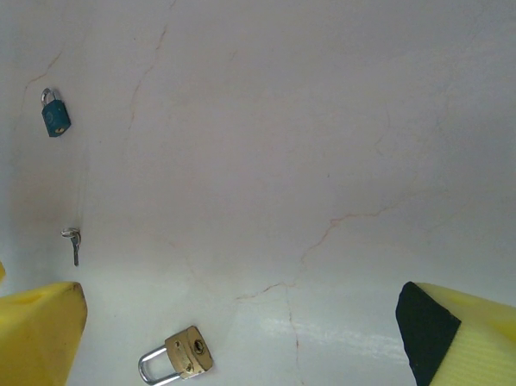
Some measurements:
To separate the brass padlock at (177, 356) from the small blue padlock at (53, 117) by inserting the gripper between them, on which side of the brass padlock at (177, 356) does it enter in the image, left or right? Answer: left
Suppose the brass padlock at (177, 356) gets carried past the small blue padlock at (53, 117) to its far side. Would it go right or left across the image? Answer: left
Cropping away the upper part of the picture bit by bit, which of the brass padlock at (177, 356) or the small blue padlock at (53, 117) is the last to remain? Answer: the brass padlock
